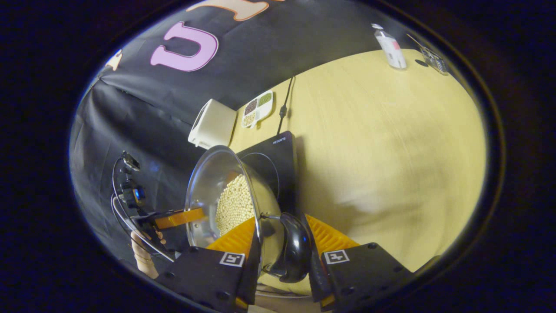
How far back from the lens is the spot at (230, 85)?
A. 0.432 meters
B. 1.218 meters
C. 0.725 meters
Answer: A
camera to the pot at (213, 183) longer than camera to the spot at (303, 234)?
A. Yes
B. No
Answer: A
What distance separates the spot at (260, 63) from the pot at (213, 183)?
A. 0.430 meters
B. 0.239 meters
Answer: A
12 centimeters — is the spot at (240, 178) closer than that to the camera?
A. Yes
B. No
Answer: B
